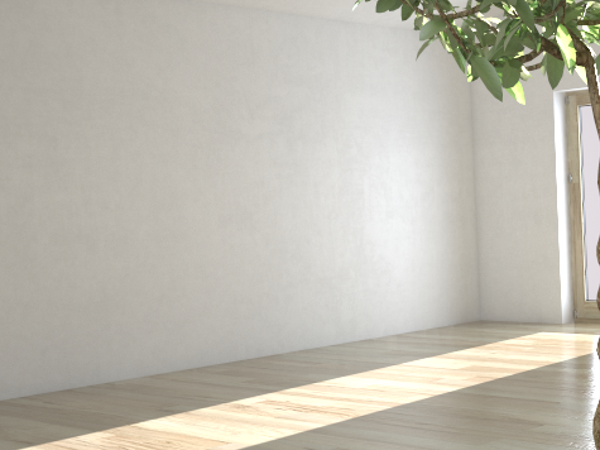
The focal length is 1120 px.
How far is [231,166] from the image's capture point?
894cm

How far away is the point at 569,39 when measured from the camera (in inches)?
64.1

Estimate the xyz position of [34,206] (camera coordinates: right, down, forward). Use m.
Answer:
(-1.74, -0.12, 7.86)

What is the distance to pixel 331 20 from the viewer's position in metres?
9.68

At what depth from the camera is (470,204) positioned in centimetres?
1084

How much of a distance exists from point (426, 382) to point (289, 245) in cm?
241

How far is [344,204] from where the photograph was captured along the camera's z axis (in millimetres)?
9725

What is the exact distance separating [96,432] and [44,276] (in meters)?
1.91

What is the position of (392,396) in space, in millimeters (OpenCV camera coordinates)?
(557, 1041, 6785)

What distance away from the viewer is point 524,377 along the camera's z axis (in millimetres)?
7169

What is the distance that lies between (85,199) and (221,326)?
149 centimetres

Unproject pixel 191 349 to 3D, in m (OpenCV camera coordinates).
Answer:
(-0.80, 0.94, 8.65)

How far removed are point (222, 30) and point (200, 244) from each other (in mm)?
1666

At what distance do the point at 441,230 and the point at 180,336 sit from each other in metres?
3.06

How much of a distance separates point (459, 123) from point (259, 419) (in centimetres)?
519

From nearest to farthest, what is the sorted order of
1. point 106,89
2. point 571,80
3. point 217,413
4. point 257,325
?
1. point 217,413
2. point 106,89
3. point 257,325
4. point 571,80

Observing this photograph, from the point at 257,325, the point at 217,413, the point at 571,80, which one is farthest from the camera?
the point at 571,80

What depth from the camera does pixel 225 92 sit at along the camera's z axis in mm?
8925

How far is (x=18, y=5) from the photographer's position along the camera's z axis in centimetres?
783

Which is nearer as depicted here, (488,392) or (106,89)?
(488,392)

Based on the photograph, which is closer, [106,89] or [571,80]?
[106,89]

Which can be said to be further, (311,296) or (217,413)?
(311,296)

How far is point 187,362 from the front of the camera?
8626 mm
